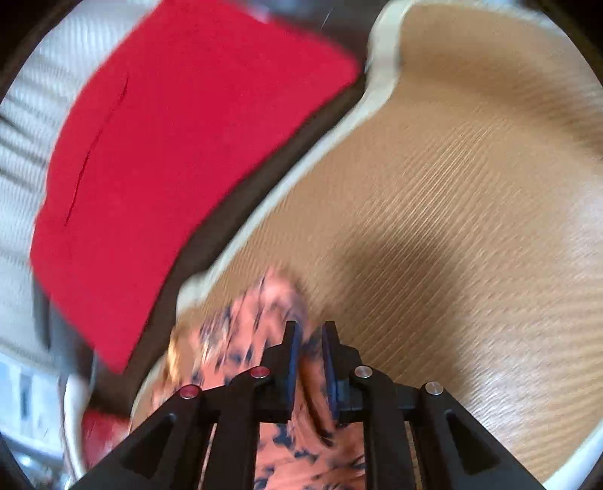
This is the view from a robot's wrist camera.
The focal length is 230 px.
Tell me the distance from the viewpoint to the spot at pixel (249, 201). Measure in meters. Answer in JSON.
Answer:
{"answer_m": 0.299}
Tell me the distance from the viewpoint to the spot at pixel (278, 387). Measure in meters. Answer in JSON.
Answer:
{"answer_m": 0.074}
Tell me the distance from the viewpoint to the spot at pixel (421, 88). Measure in meters. Answer in JSON.
Answer:
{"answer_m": 0.207}
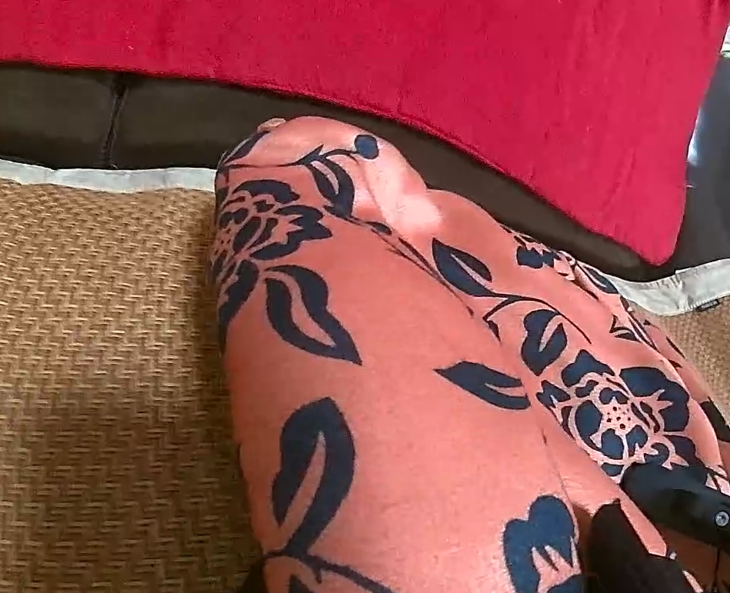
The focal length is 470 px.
Tell me the distance from the viewpoint to the spot at pixel (492, 489). Measure in meters. Answer in JSON.
Answer:
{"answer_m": 0.078}
Tell me the distance from the viewpoint to the spot at pixel (208, 388). Measure in meters. Answer in JSON.
Answer:
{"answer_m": 0.208}
Tell me the distance from the viewpoint to the spot at pixel (306, 85). Measure in meters. Answer in JSON.
Answer:
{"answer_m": 0.368}
